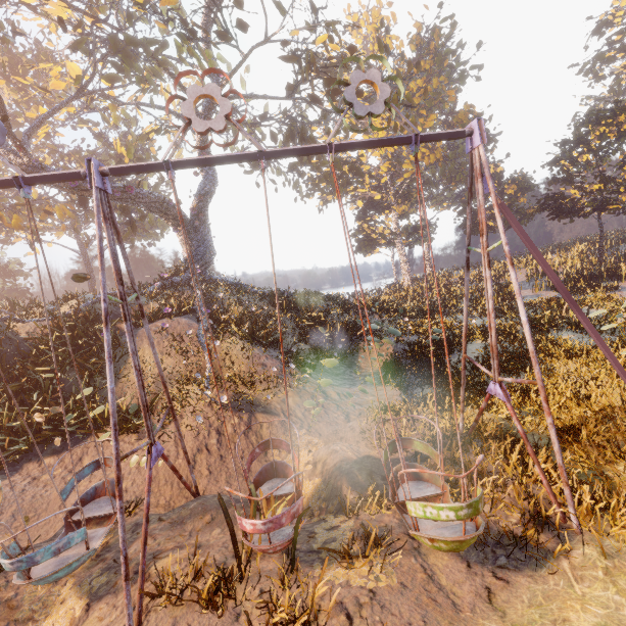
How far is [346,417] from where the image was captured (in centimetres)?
1059

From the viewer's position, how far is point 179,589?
4.44 m

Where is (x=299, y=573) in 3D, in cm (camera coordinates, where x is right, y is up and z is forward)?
(-19, -379, 473)

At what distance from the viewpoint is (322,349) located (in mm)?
15083

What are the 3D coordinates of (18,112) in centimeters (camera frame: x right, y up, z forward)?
(-2919, 1985, 3302)

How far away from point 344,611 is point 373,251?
4216 cm

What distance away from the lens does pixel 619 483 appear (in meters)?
5.38

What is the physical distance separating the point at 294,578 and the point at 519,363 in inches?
425

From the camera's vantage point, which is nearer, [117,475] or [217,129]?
[117,475]

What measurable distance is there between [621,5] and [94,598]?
71557 mm

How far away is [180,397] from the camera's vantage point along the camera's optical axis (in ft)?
34.9

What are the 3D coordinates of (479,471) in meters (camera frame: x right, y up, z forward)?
(3.02, -2.88, 5.87)

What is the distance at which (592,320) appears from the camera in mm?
14555

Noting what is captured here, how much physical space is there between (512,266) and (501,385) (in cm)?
217

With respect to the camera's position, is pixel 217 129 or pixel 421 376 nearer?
pixel 217 129

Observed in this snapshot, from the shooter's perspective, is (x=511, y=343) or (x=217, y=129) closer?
(x=217, y=129)

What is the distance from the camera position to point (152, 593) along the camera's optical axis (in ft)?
14.4

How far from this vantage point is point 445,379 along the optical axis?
11827 mm

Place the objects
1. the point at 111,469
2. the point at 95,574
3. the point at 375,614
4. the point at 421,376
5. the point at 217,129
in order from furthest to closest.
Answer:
the point at 421,376 > the point at 111,469 > the point at 95,574 > the point at 217,129 > the point at 375,614

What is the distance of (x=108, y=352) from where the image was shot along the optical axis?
447 centimetres

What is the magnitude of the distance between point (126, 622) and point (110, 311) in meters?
12.5

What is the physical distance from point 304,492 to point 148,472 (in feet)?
13.0

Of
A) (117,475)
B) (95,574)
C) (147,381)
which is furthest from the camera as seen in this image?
(147,381)
